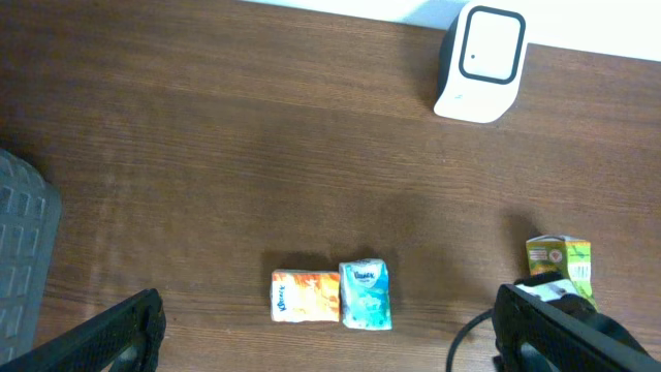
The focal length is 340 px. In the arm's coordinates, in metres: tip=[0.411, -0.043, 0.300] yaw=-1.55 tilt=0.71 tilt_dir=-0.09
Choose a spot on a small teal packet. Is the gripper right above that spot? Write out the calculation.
Small teal packet: at (364, 274)
Where the gripper would land: (305, 281)
Offset right in the image: about 0.064 m
Offset up in the image: about 0.009 m
Image right, in the arm's axes = (cos(yaw), sin(yaw)) = (cos(-1.55), sin(-1.55)) = (0.021, -1.000)
Image up, in the arm's axes = (-sin(yaw), cos(yaw)) = (1.000, 0.021)
Move = offset right * image right + offset up * image up = 0.064 * (0.021, -1.000) + 0.009 * (1.000, 0.021) = (0.010, -0.064) m
New position = tip + move = (0.411, -0.043) + (0.010, -0.064) = (0.421, -0.107) m
Length of the move = sqrt(0.010^2 + (-0.064)^2) = 0.065 m
Lined up (within 0.02 m)? 0.065 >= 0.02, so no
